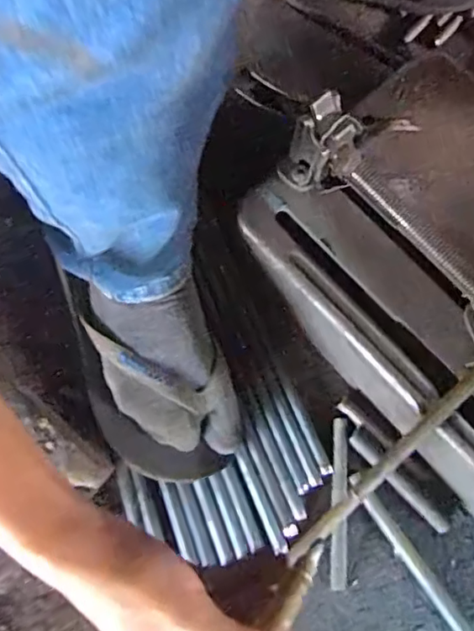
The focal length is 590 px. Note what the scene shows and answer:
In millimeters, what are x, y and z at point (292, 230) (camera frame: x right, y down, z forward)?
(47, -72, 497)

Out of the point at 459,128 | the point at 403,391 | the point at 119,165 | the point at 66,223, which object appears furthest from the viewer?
the point at 459,128

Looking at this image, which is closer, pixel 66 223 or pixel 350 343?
pixel 66 223

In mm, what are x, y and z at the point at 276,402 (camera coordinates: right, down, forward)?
(34, 76, 513)

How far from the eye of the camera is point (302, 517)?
0.492 meters

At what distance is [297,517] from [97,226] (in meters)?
0.330

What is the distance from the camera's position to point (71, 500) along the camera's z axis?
310 mm

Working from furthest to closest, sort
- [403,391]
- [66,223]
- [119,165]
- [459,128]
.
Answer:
[459,128] > [403,391] > [66,223] > [119,165]

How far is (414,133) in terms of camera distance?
0.510 metres

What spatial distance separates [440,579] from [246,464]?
0.186 metres

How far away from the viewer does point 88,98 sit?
15.9 cm

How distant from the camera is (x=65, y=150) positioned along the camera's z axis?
186 millimetres

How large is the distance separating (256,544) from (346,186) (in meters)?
0.308

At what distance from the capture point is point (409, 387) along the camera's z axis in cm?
46.0

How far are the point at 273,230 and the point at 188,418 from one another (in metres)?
0.169

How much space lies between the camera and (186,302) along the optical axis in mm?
472

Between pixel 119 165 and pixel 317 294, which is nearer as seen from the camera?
pixel 119 165

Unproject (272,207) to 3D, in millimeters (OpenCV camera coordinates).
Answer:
(30, -91, 496)

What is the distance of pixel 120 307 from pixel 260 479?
187 mm

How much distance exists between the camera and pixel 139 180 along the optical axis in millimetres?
223

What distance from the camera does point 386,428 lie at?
0.512 m

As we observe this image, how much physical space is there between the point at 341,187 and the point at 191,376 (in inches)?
7.98
